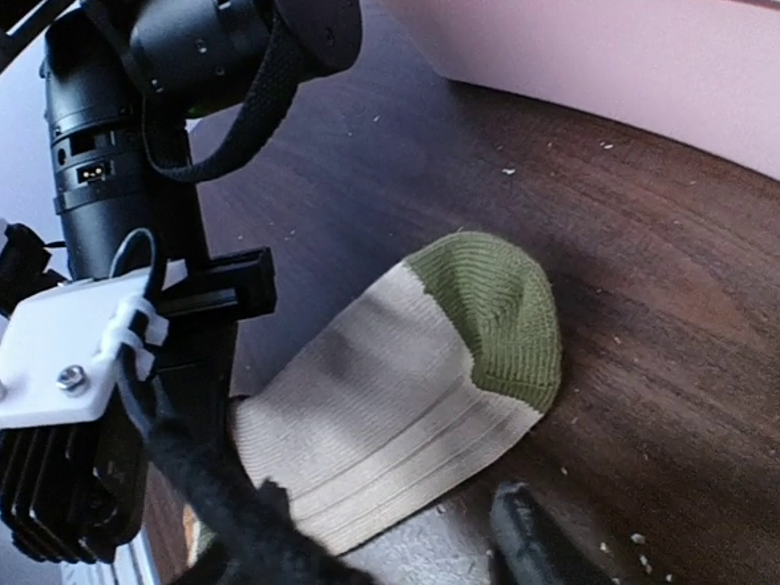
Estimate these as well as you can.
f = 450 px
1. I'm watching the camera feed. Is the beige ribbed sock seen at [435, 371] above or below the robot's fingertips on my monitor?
above
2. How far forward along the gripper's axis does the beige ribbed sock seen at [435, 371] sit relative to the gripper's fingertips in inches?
2.6
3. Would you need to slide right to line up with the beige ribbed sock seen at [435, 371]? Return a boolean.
true
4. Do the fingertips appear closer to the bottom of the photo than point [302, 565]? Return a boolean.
false
